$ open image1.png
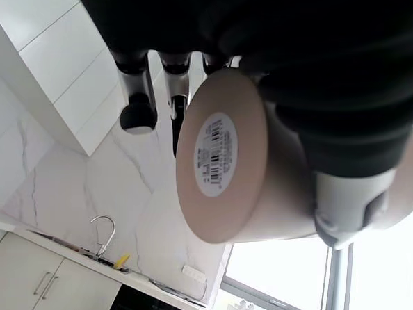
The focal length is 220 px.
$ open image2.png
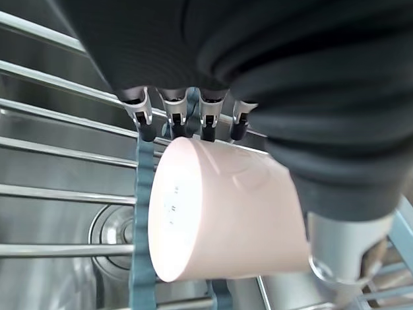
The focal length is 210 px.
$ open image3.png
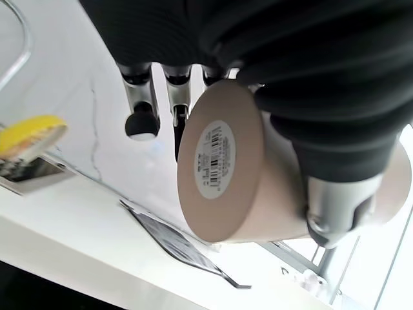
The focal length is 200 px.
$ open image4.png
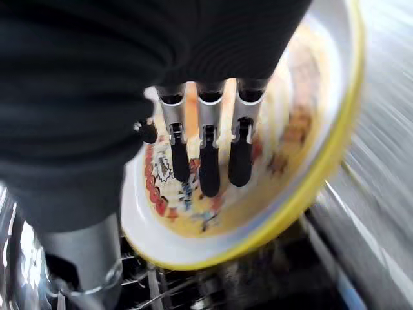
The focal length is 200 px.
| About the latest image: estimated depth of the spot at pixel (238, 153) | 133 mm |
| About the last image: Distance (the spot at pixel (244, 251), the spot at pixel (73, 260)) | 91 mm |
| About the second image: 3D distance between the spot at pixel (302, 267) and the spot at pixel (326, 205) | 70 mm |
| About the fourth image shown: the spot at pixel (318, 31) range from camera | 137 mm |
